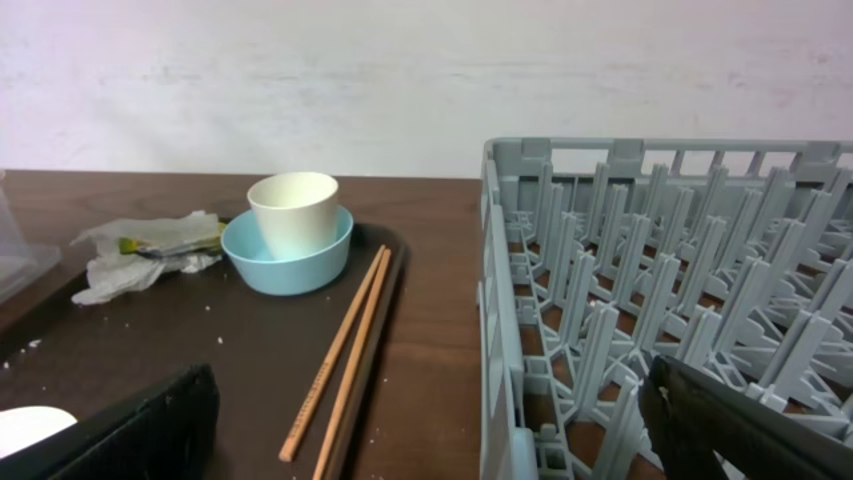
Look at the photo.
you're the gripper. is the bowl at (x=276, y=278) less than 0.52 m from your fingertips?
yes
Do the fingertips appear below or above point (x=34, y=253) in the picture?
In the picture, the fingertips are below point (x=34, y=253).
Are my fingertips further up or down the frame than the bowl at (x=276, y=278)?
In the frame, the fingertips appear further down.
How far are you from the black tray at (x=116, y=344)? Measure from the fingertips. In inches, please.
It measures 13.6 in.
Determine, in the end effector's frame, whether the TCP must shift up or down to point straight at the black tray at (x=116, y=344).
Move down.
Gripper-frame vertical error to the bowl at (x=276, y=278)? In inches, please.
The gripper should go 4.4 in down.
